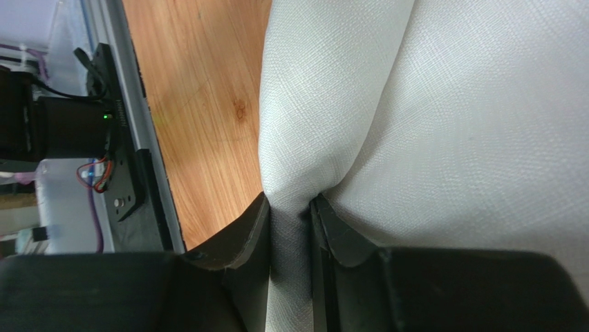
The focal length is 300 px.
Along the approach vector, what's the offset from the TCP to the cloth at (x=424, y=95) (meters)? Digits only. 0.013
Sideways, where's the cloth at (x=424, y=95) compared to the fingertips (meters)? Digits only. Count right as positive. 0.052
